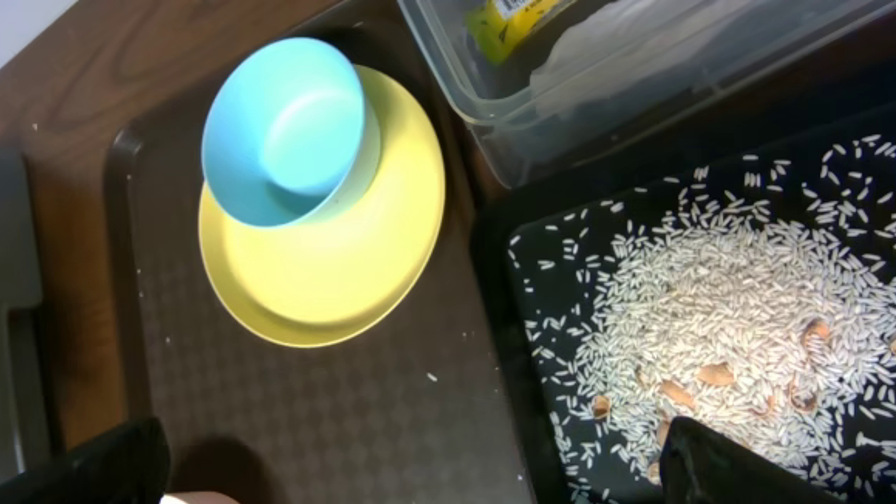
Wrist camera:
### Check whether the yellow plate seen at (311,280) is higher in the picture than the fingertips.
yes

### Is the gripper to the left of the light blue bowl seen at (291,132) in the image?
no

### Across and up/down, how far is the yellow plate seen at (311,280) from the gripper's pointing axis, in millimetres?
left: 65 mm; down: 69 mm

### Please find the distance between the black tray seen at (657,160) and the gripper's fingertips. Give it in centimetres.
22.9 cm

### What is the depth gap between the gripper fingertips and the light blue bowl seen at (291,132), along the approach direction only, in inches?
11.3 in

